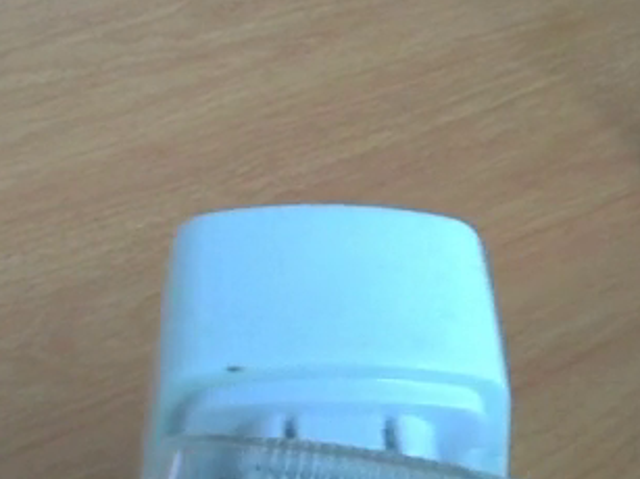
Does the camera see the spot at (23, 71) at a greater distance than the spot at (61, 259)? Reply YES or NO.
YES.
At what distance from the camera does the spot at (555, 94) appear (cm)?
43.7 cm.
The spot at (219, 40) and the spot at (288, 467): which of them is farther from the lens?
The spot at (219, 40).
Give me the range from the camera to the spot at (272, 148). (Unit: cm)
39.5 cm.
